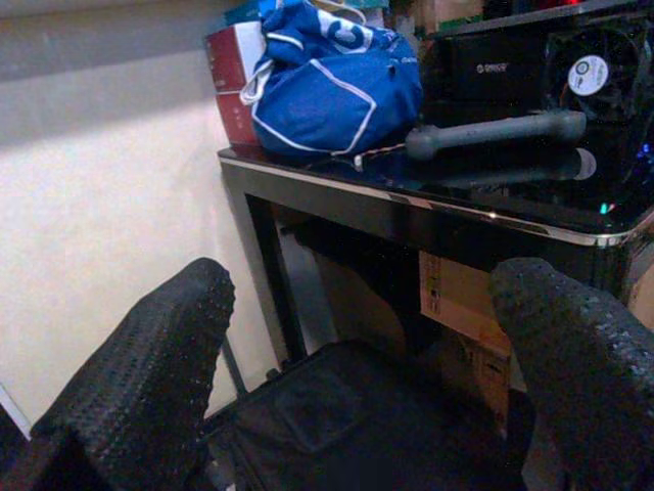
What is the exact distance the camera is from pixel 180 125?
2.911 feet

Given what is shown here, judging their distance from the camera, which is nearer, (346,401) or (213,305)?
(213,305)

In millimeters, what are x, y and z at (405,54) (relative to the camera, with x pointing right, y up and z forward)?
(130, 324, 714)

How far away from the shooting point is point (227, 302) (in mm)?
102

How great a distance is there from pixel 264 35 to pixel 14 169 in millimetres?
509

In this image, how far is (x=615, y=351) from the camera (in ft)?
0.211

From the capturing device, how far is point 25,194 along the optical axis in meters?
0.763

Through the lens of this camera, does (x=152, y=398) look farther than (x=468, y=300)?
No

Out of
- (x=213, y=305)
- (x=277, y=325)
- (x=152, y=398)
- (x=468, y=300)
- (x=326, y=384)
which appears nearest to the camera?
(x=152, y=398)

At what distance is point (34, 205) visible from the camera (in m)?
0.774

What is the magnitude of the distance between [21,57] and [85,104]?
0.369 feet

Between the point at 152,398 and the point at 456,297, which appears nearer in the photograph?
the point at 152,398

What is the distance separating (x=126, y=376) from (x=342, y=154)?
2.019ft

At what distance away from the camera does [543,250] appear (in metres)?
0.371

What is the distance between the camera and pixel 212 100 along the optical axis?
2.987 feet

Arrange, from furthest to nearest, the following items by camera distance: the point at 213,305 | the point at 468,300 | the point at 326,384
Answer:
1. the point at 326,384
2. the point at 468,300
3. the point at 213,305

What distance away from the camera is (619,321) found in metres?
0.069

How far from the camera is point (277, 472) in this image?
2.402ft

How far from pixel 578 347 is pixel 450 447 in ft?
2.303

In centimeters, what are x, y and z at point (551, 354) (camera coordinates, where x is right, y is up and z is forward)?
(4.2, -2.1, 7.9)

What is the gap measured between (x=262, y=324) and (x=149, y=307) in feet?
3.559

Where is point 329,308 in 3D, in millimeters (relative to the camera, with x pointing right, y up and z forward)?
(-1, -175, 1116)

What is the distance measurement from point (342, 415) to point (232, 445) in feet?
0.743
